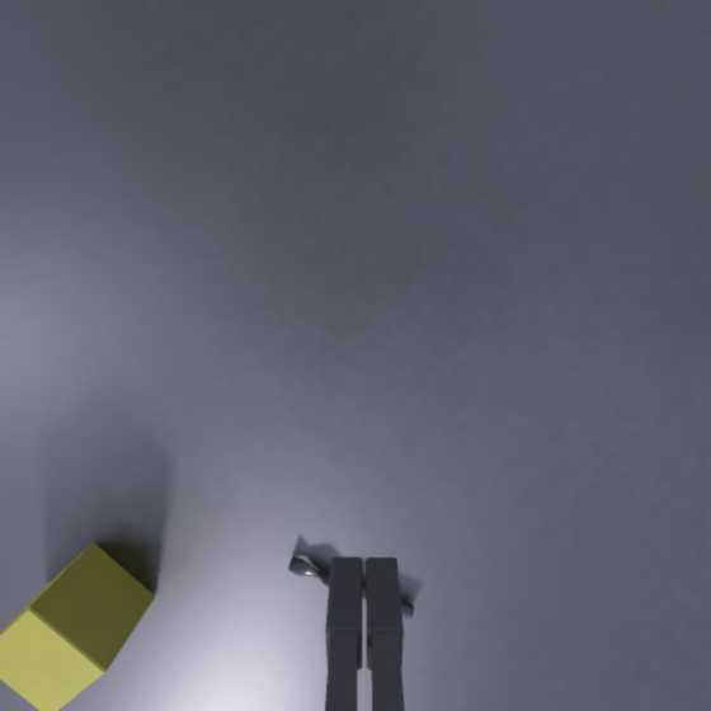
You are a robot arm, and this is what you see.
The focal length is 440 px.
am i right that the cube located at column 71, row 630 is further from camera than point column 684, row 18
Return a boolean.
true

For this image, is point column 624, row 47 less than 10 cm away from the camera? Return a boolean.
false

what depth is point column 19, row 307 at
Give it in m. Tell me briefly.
Point column 19, row 307 sits 0.20 m from the camera.

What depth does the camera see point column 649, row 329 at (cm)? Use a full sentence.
Along the camera's viewing axis, point column 649, row 329 is 19 cm out.

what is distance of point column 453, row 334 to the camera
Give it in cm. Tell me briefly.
Point column 453, row 334 is at a depth of 19 cm.

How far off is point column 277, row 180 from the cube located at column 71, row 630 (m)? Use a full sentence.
The cube located at column 71, row 630 and point column 277, row 180 sit about 0.22 m from each other.

